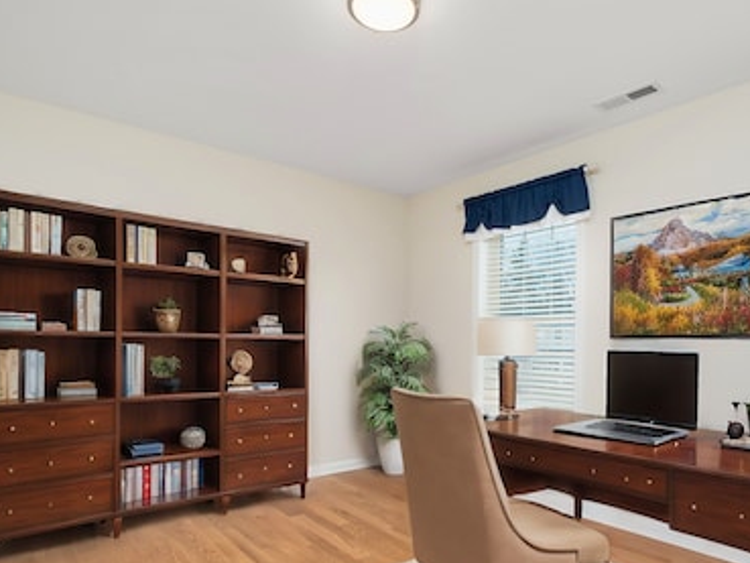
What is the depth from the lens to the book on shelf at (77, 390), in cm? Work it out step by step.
Edge pixels: (56, 390), (97, 390)
True span across the view ≈ 24.7 cm
Apparent span = 97 - 56 = 41 px
Focal length ≈ 510 px
Depth = focal length · true span / apparent span = 510 · 24.7 / 41 = 307.2 cm
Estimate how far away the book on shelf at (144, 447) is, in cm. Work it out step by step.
Edge pixels: (123, 450), (165, 446)
True span across the view ≈ 27.2 cm
Apparent span = √((165 - 123)² + (450 - 446)²) = 42 px
Depth = focal length · true span / apparent span = 510 · 27.2 / 42 = 330.3 cm
